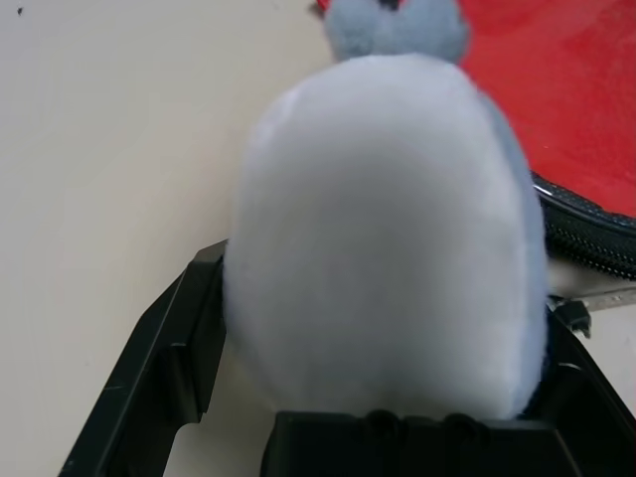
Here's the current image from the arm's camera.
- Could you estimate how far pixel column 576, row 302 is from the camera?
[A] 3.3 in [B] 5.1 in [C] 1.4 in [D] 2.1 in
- B
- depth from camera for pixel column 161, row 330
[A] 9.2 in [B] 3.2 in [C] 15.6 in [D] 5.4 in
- B
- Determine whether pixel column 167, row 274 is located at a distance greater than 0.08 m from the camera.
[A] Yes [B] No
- A
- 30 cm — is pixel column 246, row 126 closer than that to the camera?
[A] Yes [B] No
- A
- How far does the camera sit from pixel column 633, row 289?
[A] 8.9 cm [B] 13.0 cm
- B
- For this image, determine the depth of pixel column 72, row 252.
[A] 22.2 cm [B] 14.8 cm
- B
